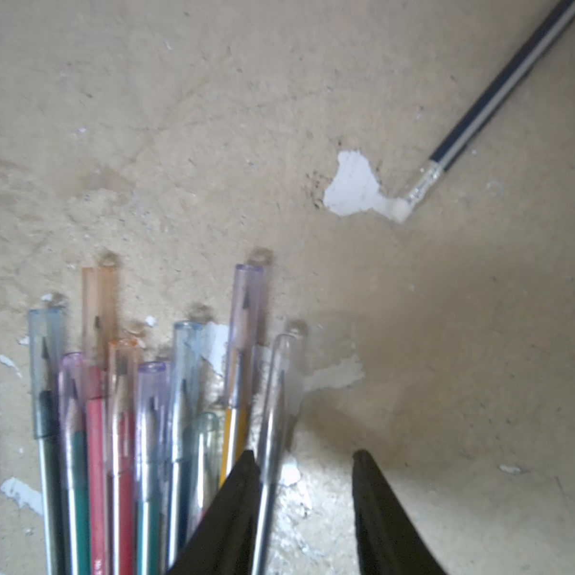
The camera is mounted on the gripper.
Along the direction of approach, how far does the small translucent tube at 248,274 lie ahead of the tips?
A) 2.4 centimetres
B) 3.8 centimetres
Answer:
B
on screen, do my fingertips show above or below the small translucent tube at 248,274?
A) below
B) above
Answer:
A
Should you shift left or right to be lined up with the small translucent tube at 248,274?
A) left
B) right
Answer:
A
